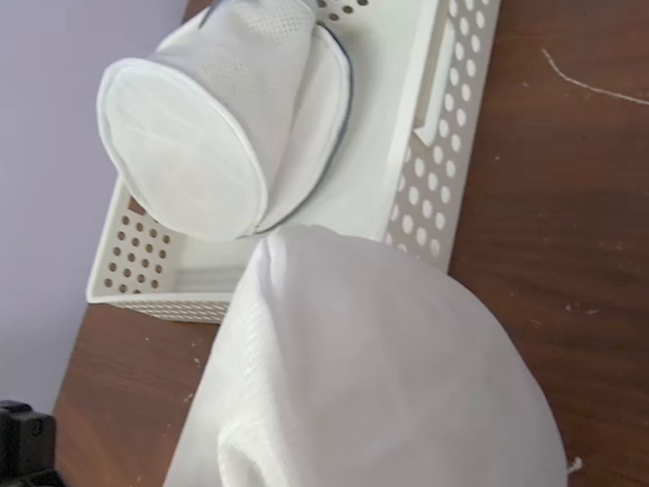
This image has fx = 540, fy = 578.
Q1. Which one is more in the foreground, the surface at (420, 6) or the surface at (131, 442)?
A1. The surface at (420, 6) is nearer.

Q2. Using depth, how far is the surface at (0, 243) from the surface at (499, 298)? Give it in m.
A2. Roughly 0.624m.

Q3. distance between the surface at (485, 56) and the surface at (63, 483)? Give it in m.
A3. I'd say 0.329m.

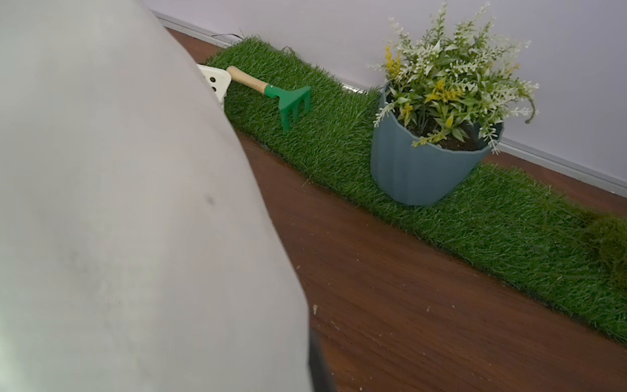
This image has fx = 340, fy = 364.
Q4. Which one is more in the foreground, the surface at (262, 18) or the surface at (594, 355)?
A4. The surface at (594, 355) is nearer.

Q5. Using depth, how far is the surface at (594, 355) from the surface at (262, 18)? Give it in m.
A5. Roughly 0.612m.

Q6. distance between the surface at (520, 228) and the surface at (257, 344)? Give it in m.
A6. I'd say 0.487m.

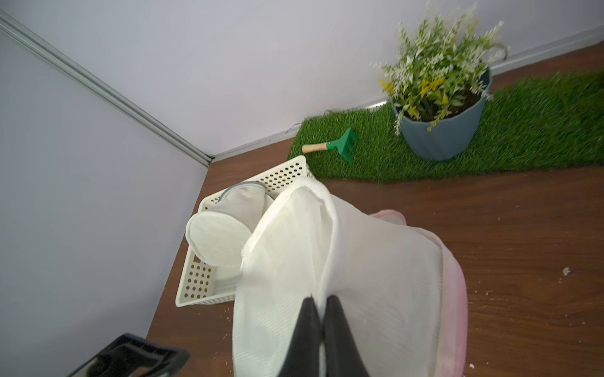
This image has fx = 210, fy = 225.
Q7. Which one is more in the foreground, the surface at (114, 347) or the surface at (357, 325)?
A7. The surface at (357, 325) is nearer.

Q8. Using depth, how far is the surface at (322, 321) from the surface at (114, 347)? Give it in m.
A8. Roughly 0.172m.

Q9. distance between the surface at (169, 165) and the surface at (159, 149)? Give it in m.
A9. I'd say 0.057m.

